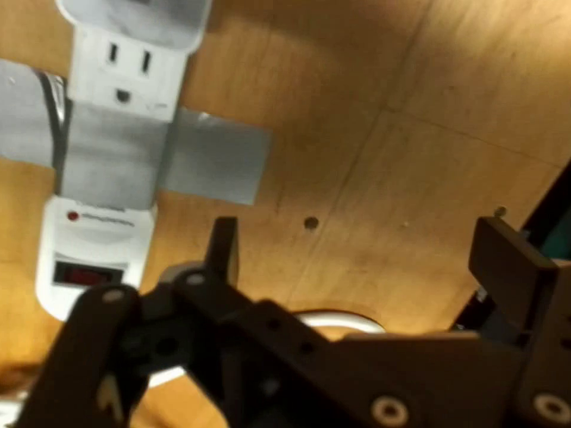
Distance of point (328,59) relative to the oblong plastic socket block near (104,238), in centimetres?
14.5

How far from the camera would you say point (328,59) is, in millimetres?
228

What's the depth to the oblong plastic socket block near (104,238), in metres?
0.213

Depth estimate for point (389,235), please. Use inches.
11.7

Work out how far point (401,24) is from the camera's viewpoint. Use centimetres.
22.7

